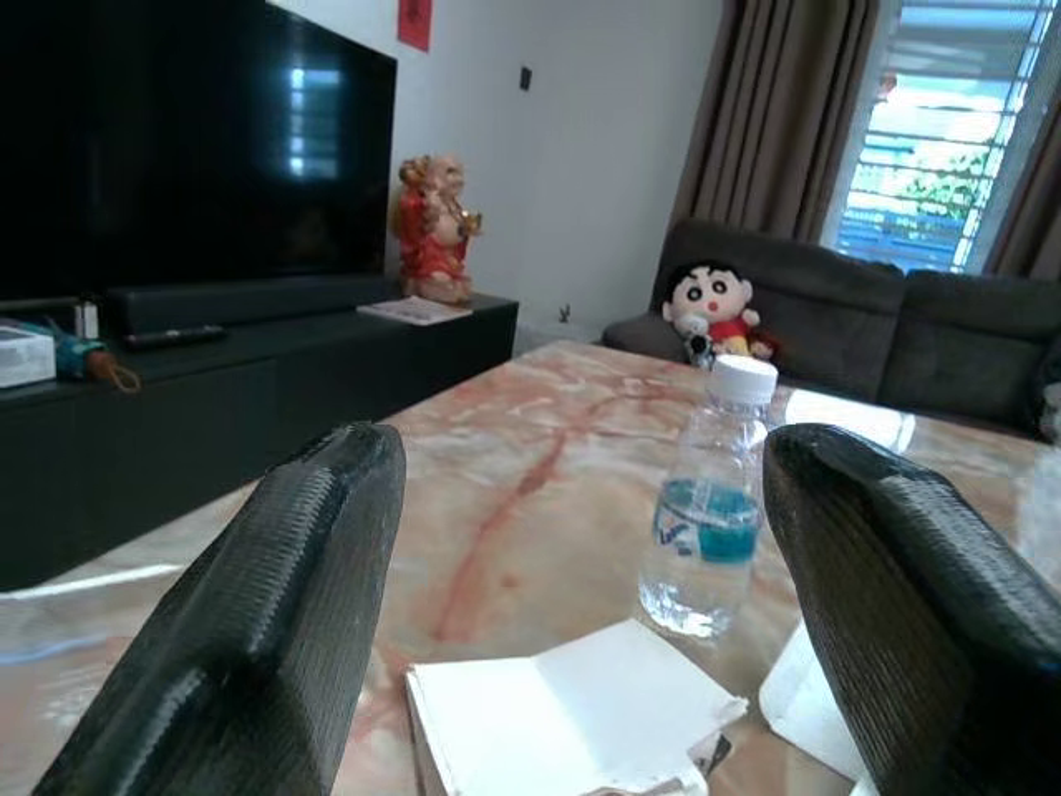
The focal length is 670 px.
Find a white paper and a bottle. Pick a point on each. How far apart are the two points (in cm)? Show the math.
White paper: at (609, 712), depth ≈ 24.2 cm
Bottle: at (693, 579), depth ≈ 31.5 cm
Gap in the image plane ≈ 5.5 cm
Depth gap = 31.5 - 24.2 = 7.3 cm
Total distance = √(gap in the image plane² + depth gap²) = √(5.5² + 7.3²) = 9.1 cm
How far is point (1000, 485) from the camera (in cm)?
62.8
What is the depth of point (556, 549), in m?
0.391
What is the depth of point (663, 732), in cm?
22.8
